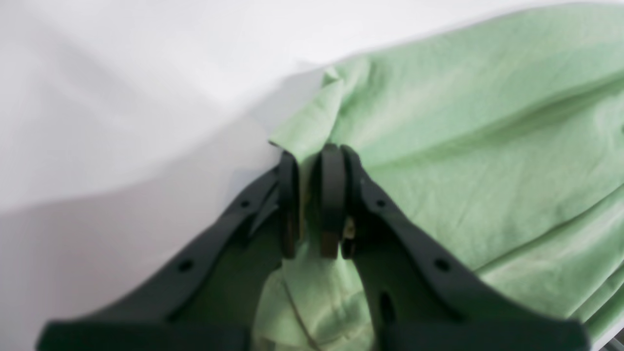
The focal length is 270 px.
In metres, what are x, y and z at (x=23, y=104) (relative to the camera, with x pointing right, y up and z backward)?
(-0.113, 0.029, -0.100)

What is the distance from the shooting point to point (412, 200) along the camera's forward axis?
0.12m

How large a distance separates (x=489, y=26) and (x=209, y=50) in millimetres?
132

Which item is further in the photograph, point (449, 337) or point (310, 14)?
point (310, 14)

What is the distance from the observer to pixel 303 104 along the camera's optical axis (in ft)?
0.38

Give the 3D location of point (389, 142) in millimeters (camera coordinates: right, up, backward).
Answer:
(32, 16, -120)

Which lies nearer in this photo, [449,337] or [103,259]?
[449,337]

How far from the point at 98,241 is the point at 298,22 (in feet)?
0.43

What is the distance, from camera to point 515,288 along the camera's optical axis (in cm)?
14.4

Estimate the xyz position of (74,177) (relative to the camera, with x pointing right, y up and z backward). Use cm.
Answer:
(-10.2, 0.0, -11.0)

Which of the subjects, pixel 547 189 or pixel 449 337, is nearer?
pixel 449 337

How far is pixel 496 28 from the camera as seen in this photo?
13.0cm

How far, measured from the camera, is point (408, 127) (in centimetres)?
12.1

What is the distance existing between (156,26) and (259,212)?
0.08 meters

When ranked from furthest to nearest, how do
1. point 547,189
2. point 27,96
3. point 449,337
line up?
1. point 547,189
2. point 27,96
3. point 449,337

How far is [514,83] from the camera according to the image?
127mm

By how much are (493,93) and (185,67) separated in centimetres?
13.8

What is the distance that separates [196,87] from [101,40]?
3.6 centimetres

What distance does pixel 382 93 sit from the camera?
0.11 metres

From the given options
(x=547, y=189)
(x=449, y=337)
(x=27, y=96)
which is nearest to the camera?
(x=449, y=337)

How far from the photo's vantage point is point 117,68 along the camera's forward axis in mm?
101

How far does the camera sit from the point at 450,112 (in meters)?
0.12

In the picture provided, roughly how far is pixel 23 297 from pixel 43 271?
0.02 meters
